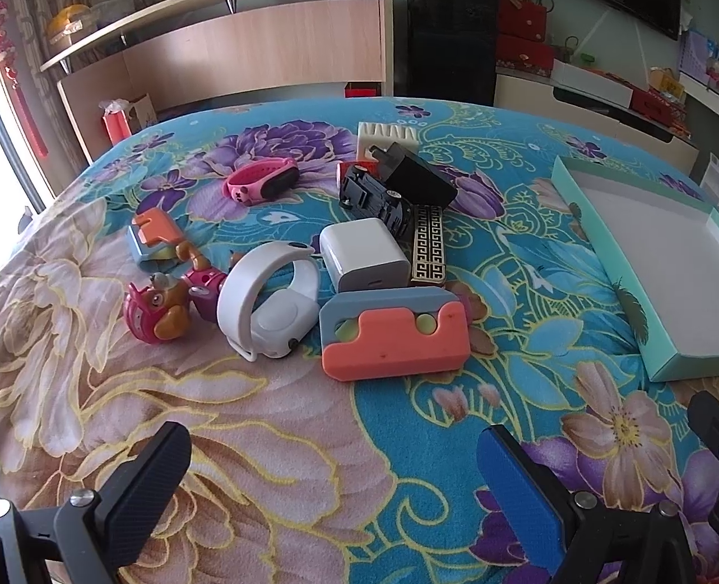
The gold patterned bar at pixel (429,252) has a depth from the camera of eight inches.
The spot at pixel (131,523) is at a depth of two inches.
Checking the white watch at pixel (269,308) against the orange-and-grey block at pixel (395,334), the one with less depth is the orange-and-grey block.
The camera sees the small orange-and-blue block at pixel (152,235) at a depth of nine inches.
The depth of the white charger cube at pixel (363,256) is seven inches.
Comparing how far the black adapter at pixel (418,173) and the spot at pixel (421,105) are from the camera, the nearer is the black adapter at pixel (418,173).
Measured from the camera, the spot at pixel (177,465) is three inches away.
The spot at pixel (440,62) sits forty-two inches from the camera.
